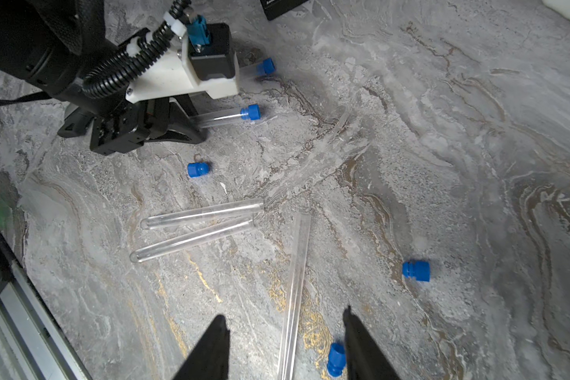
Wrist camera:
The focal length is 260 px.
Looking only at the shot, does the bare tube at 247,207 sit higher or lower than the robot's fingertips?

higher

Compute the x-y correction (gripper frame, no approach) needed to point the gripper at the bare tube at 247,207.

left 4.8 centimeters, then down 6.0 centimeters

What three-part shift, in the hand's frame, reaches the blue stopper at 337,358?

right 4.0 centimeters, then down 13.3 centimeters, then forward 7.3 centimeters

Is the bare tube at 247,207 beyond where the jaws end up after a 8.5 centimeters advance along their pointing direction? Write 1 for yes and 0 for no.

1

